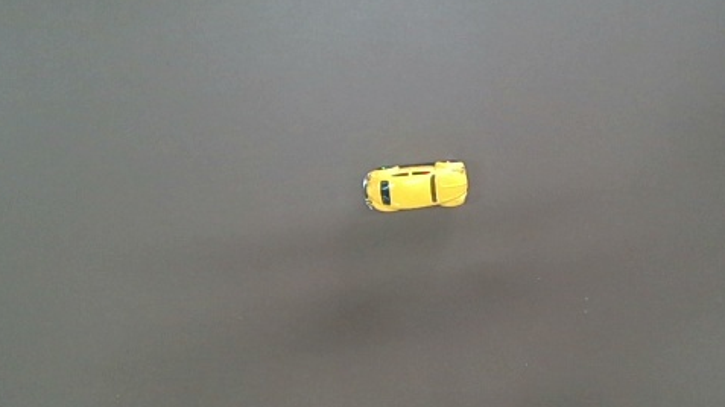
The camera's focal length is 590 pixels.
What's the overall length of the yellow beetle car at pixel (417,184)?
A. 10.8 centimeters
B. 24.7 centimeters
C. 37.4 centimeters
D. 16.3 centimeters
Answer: A. 10.8 centimeters
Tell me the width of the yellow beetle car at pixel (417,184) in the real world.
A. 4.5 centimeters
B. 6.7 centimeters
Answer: A. 4.5 centimeters
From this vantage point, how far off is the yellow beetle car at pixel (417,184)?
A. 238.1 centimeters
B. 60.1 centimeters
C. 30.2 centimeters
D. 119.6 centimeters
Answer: B. 60.1 centimeters
